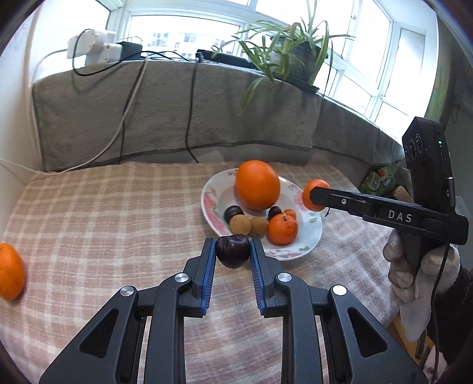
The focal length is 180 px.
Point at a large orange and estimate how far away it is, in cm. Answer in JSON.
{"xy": [257, 182], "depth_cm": 24.6}
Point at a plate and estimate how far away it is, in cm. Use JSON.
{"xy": [219, 195], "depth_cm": 26.4}
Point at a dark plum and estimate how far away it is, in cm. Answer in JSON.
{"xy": [232, 250], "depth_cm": 11.0}
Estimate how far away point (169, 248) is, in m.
0.203
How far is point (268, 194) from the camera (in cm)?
24.9
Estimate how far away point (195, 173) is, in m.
0.329
